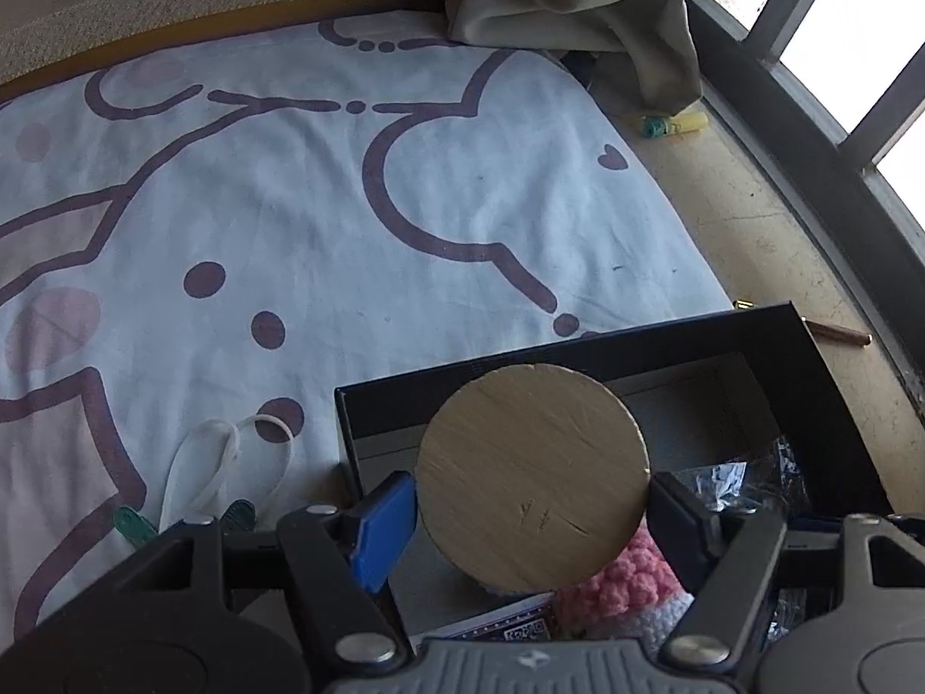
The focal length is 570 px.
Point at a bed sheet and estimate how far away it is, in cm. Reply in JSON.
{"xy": [165, 242], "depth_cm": 23.4}
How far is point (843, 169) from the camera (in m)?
0.344
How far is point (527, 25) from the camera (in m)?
0.380
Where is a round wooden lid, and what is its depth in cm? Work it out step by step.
Position in the image: (531, 468)
Opposite edges: (514, 366), (551, 589)
Size in the image = sqrt((551 - 514)^2 + (589 - 366)^2) = 226 px
Actual size: about 6.1 cm
Distance from the camera = focal length * actual size / size in the image = 570 * 6.1 / 226 = 15.4 cm
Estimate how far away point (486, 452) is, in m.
0.147
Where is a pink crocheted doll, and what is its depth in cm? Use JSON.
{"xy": [636, 597], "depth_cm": 17.0}
